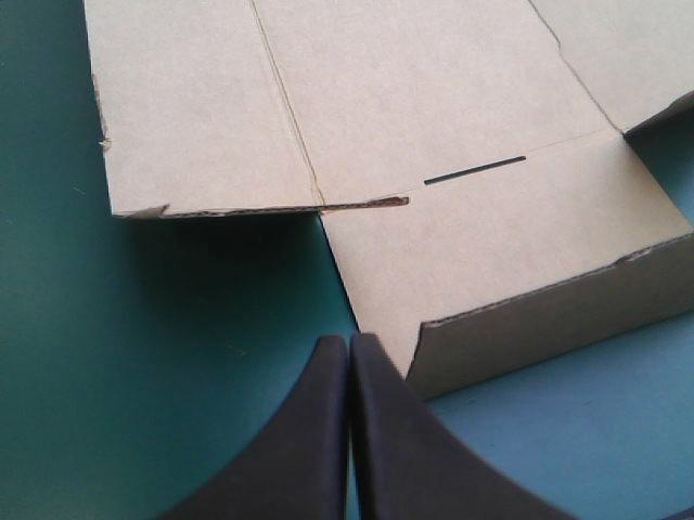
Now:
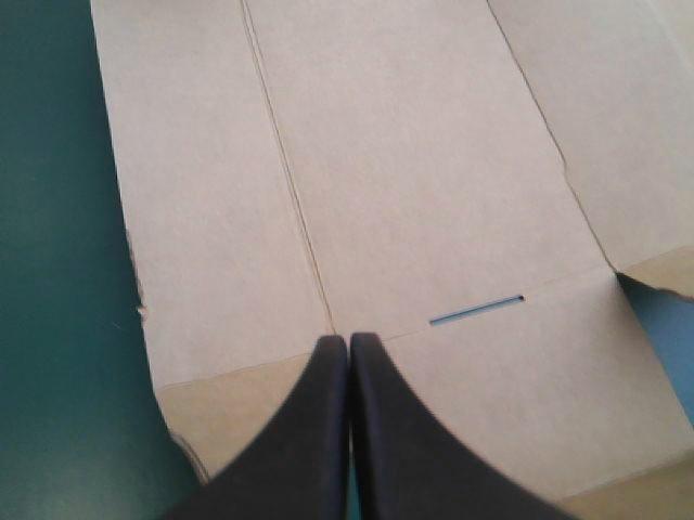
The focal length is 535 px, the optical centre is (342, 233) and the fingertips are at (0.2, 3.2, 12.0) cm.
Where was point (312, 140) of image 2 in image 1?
[296, 26]
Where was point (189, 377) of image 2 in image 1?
[154, 207]
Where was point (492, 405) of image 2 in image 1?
[497, 254]
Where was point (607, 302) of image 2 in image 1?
[615, 159]
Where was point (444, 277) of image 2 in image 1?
[438, 142]
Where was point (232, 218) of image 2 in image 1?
[209, 82]
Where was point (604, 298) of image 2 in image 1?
[611, 156]
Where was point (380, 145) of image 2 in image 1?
[366, 32]
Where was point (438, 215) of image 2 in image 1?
[430, 88]
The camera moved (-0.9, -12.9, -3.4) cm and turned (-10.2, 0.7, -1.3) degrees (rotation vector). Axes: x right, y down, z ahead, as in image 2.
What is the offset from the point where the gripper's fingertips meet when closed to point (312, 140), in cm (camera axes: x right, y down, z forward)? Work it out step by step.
Same point in image 1: (296, 26)
Lens distortion: small
Corrected for the turn = (296, 26) rotated by (10.2, -0.7, 1.3) degrees = (291, -94)
Parallax in y = -94 - 140 = -234 px
Pixels from centre = -94 - 233 = -327 px
Depth = (focal length · move down - pixels from centre · move ahead) / parallax = (535 · (-12.9) - (-327) · (-3.4)) / (-234) = (-6901.5 - 1111.8) / (-234) = -8013.3 / (-234) = 34.2 cm
Right of the camera = (x - centre x) · depth / focal length = (312 - 342) · 34.2 / 535 = -1.9 cm
Down from the camera = (y - centre y) · depth / focal length = (140 - 233) · 34.2 / 535 = -5.9 cm
From the fingertips = (right, down, depth) - fingertips = (-1.9, -5.9, 34.2) - (0.2, 3.2, 12.0) = (-2.1, -9.1, 22.2) cm
Would closing now pinch that exact spot? no
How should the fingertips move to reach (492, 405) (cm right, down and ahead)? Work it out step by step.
Same point in image 1: (497, 254)
Lens distortion: small
Corrected for the turn = (497, 254) rotated by (10.2, -0.7, 1.3) degrees = (492, 162)
Parallax in y = 162 - 405 = -243 px
Pixels from centre = 162 - 233 = -71 px
Depth = (focal length · move down - pixels from centre · move ahead) / parallax = (535 · (-12.9) - (-71) · (-3.4)) / (-243) = (-6901.5 - 241.4) / (-243) = -7142.9 / (-243) = 29.4 cm
Right of the camera = (x - centre x) · depth / focal length = (492 - 342) · 29.4 / 535 = 8.2 cm
Down from the camera = (y - centre y) · depth / focal length = (405 - 233) · 29.4 / 535 = 9.5 cm
From the fingertips = (right, down, depth) - fingertips = (8.2, 9.5, 29.4) - (0.2, 3.2, 12.0) = (8.0, 6.3, 17.4) cm
Would closing now pinch that exact spot? no
